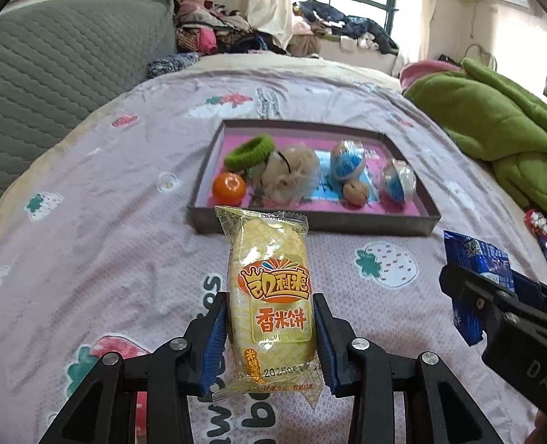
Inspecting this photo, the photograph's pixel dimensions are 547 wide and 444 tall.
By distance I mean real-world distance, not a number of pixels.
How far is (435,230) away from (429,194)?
0.167 feet

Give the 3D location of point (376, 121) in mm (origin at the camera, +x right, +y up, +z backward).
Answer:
(250, 249, -501)

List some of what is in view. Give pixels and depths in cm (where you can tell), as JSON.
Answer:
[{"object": "yellow rice-cake packet", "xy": [272, 301], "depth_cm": 9.7}, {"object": "green hair band", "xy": [249, 152]}, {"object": "blue packet", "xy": [477, 267]}, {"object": "green blanket", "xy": [506, 129]}, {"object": "beige mesh puff", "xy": [291, 173]}, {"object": "pink strawberry-print sheet", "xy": [104, 224], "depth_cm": 23.2}]

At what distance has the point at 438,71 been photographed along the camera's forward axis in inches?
21.88

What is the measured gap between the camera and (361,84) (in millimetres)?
770

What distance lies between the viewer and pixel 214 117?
447 mm

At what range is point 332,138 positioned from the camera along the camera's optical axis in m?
0.401

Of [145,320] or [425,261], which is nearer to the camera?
[145,320]

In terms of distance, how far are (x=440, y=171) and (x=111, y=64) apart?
46.65 inches

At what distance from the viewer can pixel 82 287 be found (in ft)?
0.565

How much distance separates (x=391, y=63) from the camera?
2.156 meters

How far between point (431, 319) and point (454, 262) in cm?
10.7

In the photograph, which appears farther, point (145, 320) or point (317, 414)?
point (145, 320)

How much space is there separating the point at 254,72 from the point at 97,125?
0.554 meters

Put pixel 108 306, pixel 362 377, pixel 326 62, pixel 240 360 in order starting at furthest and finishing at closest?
pixel 326 62 > pixel 108 306 > pixel 240 360 > pixel 362 377

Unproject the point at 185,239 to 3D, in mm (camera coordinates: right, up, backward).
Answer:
(-91, -17, -233)

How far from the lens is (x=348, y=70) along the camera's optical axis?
3.582ft

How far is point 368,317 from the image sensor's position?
17.8cm
